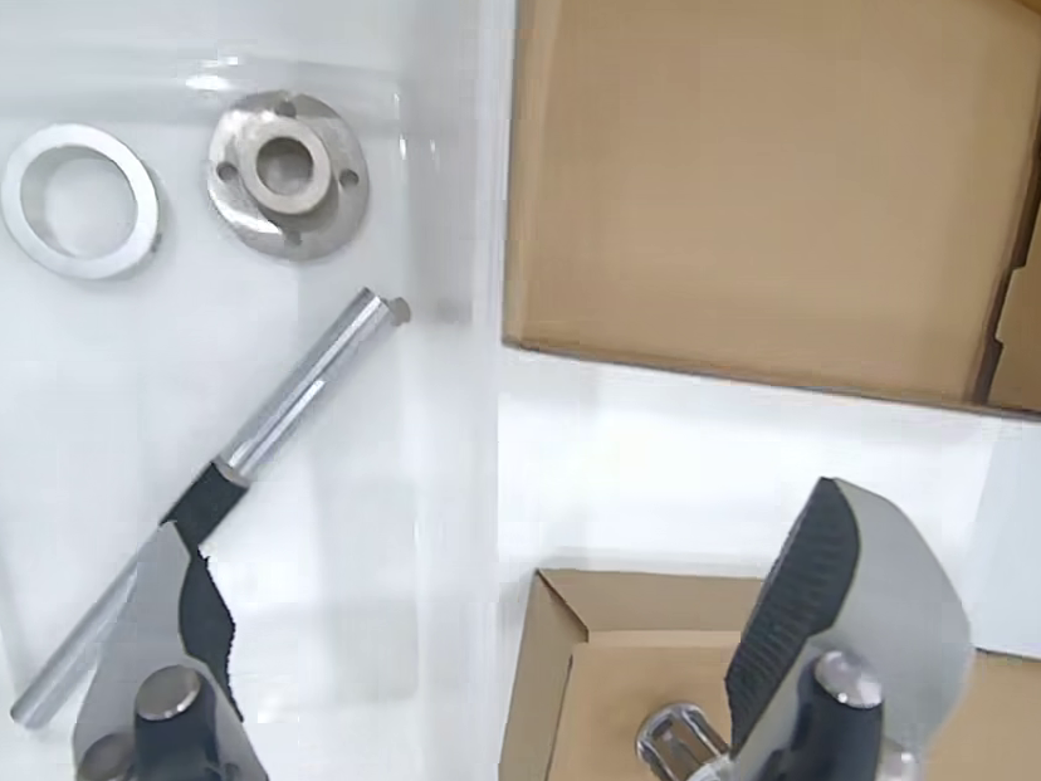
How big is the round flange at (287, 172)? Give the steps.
Actual size: about 6.2 cm
Edges: (287, 92), (287, 258)
Size in the image = 258 - 92 = 166 px
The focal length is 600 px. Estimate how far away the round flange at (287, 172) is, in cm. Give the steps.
Distance from the camera = focal length * actual size / size in the image = 600 * 6.2 / 166 = 22.4 cm
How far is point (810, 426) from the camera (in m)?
0.32
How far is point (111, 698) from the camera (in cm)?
8.2
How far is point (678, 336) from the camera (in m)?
0.28
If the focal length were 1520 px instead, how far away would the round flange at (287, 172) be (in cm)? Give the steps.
Distance from the camera = focal length * actual size / size in the image = 1520 * 6.2 / 166 = 56.8 cm
